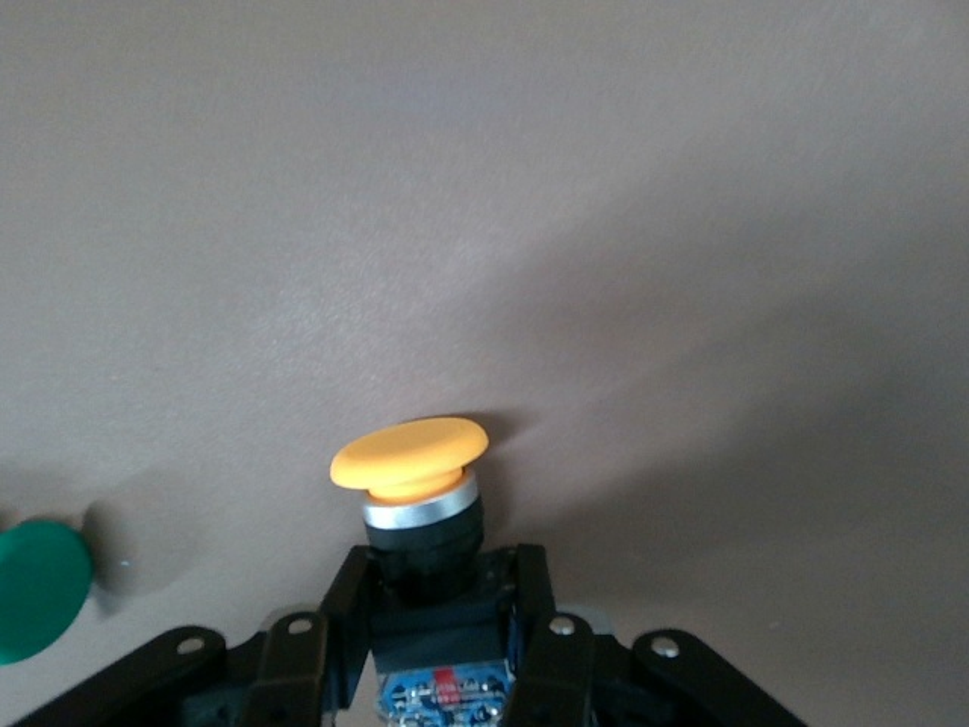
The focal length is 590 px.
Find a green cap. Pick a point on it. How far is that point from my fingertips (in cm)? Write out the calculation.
Where the fingertips would meet: at (449, 579), depth ~ 16.4 cm
Green cap: at (29, 588), depth ~ 14.9 cm
Forward = object depth - fingertip depth = 14.9 - 16.4 = -1.5 cm
Right of the fingertips ~ -10.7 cm
Down from the fingertips ~ -0.3 cm
Total distance = sqrt(forward**2 + right**2 + down**2) = sqrt((-1.5)**2 + (-10.7)**2 + (-0.3)**2) = 10.8 cm
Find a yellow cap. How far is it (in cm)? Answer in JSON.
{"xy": [411, 452], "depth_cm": 14.1}
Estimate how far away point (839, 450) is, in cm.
14.4
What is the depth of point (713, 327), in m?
0.14
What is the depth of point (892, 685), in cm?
14.9
